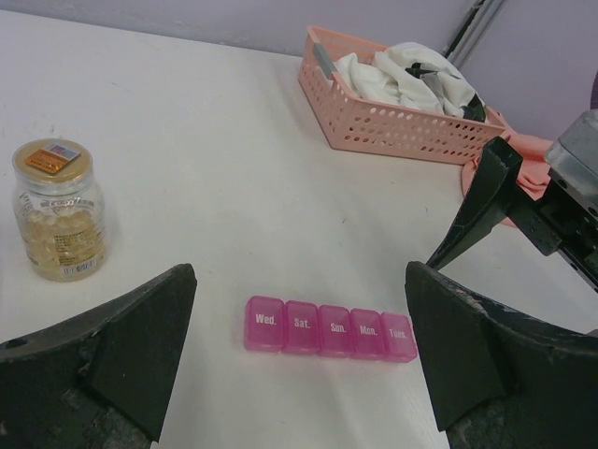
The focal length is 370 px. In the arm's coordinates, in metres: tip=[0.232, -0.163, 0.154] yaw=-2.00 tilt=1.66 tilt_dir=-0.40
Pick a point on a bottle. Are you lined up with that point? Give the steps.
Bottle: pixel (57, 196)
Where the gripper would land if lowered vertically: (230, 396)
Offset right in the image ~ -0.129 m
Offset up in the image ~ 0.071 m
Image right, in the arm's axes = (cos(yaw), sin(yaw)) = (cos(-2.00), sin(-2.00)) = (-0.416, -0.909)
Image up, in the arm's axes = (-sin(yaw), cos(yaw)) = (0.909, -0.416)
Move = offset right * image right + offset up * image up = -0.129 * (-0.416, -0.909) + 0.071 * (0.909, -0.416) = (0.118, 0.088) m
Target = tip + move = (0.232, -0.163) + (0.118, 0.088) = (0.350, -0.075) m
Distance to move = sqrt(0.118**2 + 0.088**2) = 0.147 m
Lined up (within 0.02 m)? 0.147 >= 0.02, so no
